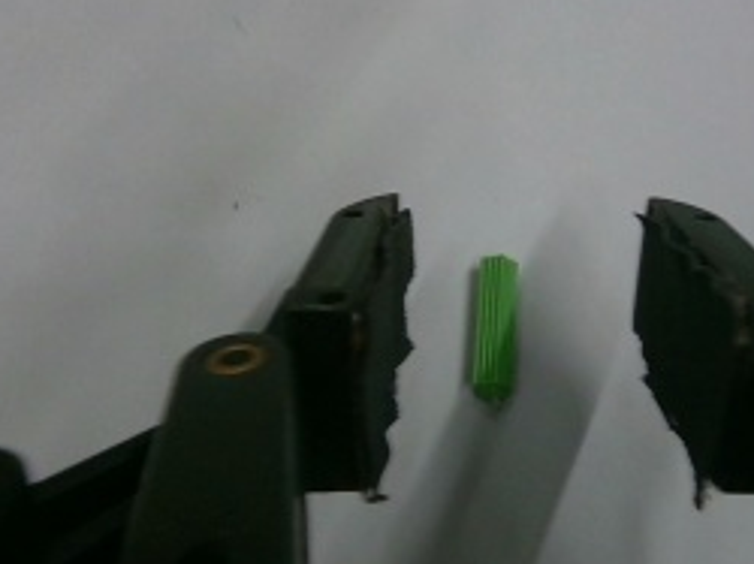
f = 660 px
1. I'm curious how long the small green peg is.
A. 9.3cm
B. 5.0cm
C. 2.7cm
C
2. Tell me the distance from the viewpoint to the small green peg.
A. 11.5cm
B. 6.6cm
A
